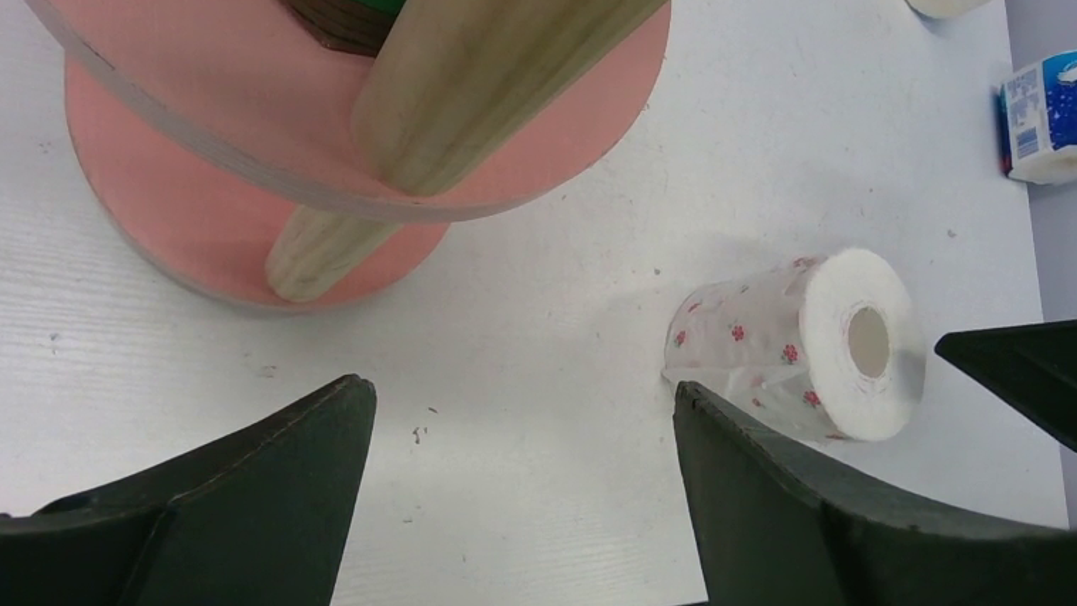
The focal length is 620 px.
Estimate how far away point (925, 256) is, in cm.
59.9
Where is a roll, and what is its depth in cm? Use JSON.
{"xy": [1069, 139], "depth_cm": 63.5}
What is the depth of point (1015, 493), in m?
0.622
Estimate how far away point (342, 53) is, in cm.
13.4
